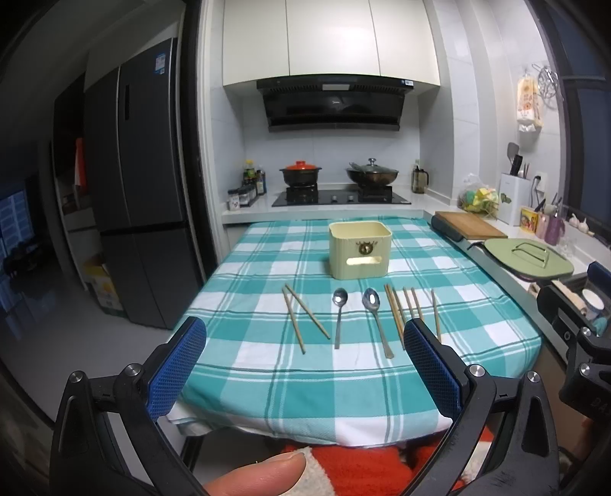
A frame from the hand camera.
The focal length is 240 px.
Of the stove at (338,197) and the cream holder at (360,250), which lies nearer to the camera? the cream holder
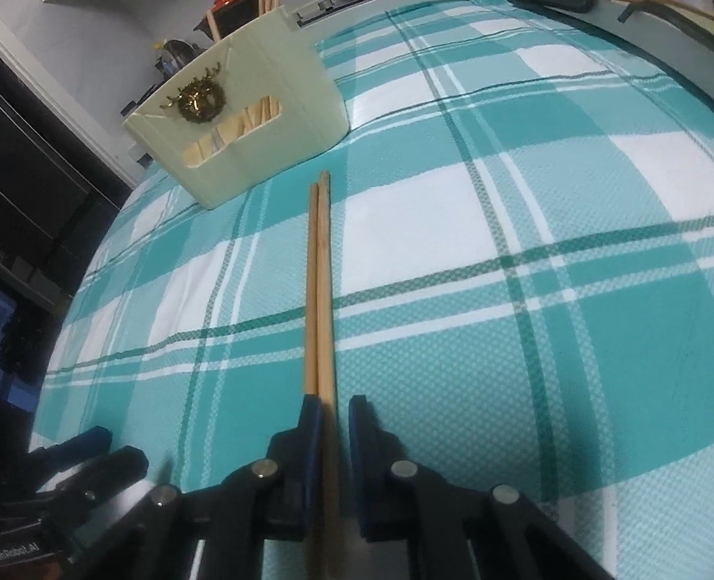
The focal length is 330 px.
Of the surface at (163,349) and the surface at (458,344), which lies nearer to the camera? the surface at (458,344)
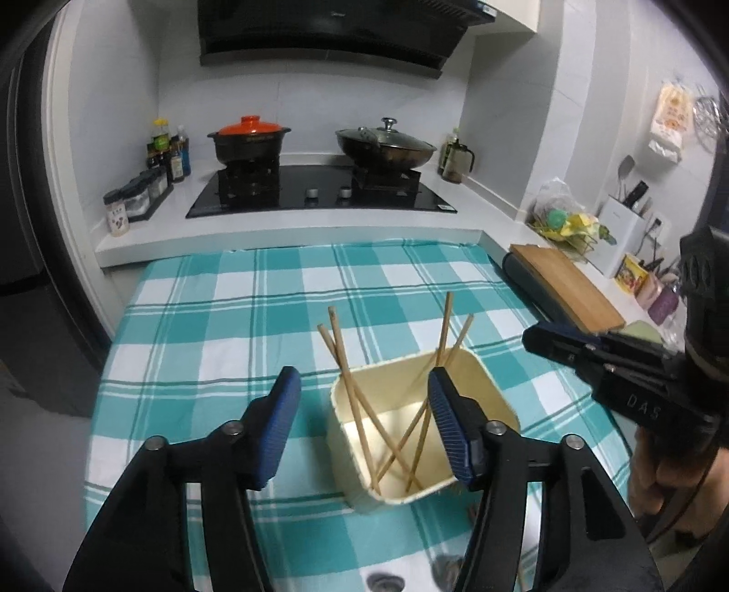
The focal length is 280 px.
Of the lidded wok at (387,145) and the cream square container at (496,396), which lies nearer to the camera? the cream square container
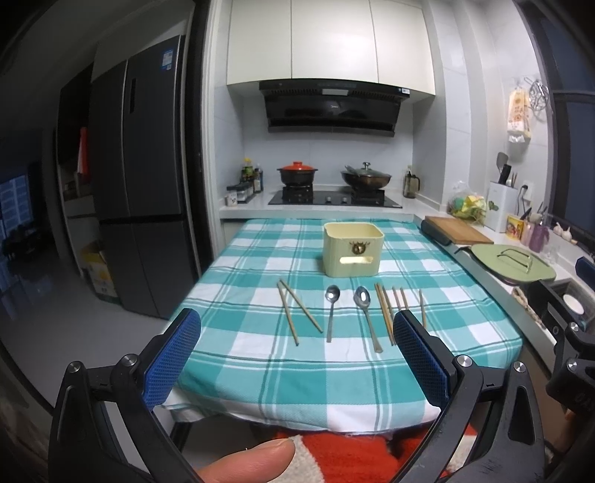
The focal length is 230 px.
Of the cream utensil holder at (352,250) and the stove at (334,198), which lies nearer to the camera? the cream utensil holder
